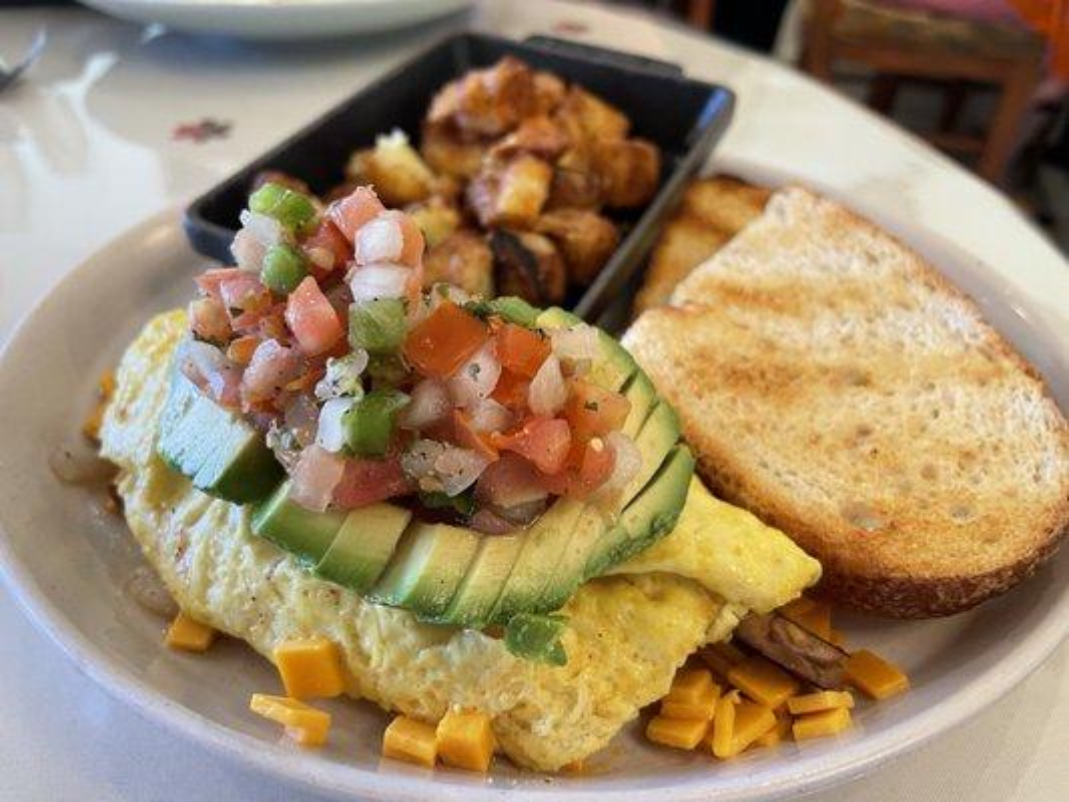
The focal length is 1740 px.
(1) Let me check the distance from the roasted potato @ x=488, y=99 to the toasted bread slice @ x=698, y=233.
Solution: 0.070 m
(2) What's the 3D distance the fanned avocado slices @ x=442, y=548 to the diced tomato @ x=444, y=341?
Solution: 0.038 m
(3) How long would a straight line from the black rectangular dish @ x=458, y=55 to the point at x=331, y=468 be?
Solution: 0.241 m
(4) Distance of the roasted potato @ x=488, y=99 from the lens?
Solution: 0.477 m
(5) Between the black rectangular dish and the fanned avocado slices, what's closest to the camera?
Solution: the fanned avocado slices
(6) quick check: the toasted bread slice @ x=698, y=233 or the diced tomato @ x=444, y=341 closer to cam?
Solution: the diced tomato
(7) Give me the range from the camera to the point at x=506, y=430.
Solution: 0.319 m
